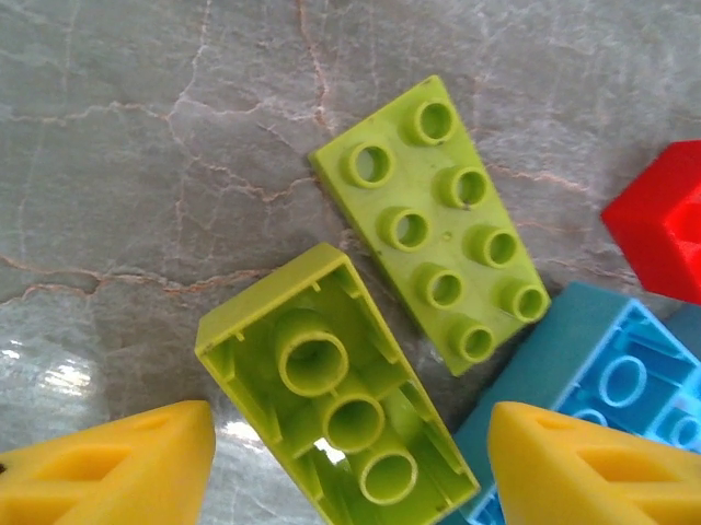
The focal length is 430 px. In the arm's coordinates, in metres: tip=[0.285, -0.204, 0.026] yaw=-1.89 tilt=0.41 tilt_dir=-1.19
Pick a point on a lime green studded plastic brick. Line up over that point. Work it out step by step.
Lime green studded plastic brick: at (312, 306)
Where the gripper would land: (350, 422)
Error right in the picture ~ -0.006 m
Error up in the picture ~ 0.025 m
Picture right, in the arm's axes = (cos(yaw), sin(yaw)) = (cos(-1.89), sin(-1.89)) = (-0.314, -0.949)
Picture up, in the arm's axes = (-sin(yaw), cos(yaw)) = (0.949, -0.314)
Move = error right * picture right + error up * picture up = -0.006 * (-0.314, -0.949) + 0.025 * (0.949, -0.314) = (0.026, -0.002) m
New position = tip + move = (0.285, -0.204) + (0.026, -0.002) = (0.311, -0.206) m
Length of the move = sqrt(0.026**2 + (-0.002)**2) = 0.026 m
Lined up to begin with (within 0.02 m)? 0.026 >= 0.02, so no
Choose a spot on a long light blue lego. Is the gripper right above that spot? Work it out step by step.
Long light blue lego: at (599, 361)
Where the gripper would land: (350, 422)
Error right in the picture ~ 0.062 m
Error up in the picture ~ 0.008 m
Picture right, in the arm's axes = (cos(yaw), sin(yaw)) = (cos(-1.89), sin(-1.89)) = (-0.314, -0.949)
Picture up, in the arm's axes = (-sin(yaw), cos(yaw)) = (0.949, -0.314)
Move = error right * picture right + error up * picture up = 0.062 * (-0.314, -0.949) + 0.008 * (0.949, -0.314) = (-0.012, -0.061) m
New position = tip + move = (0.285, -0.204) + (-0.012, -0.061) = (0.273, -0.265) m
Length of the move = sqrt((-0.012)**2 + (-0.061)**2) = 0.062 m
Lined up (within 0.02 m)? 0.062 >= 0.02, so no
